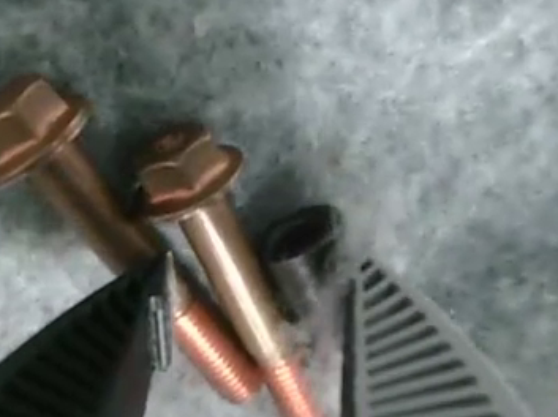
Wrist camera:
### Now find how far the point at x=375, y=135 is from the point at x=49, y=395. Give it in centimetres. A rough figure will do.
8cm

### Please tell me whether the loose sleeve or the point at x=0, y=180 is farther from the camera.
The loose sleeve

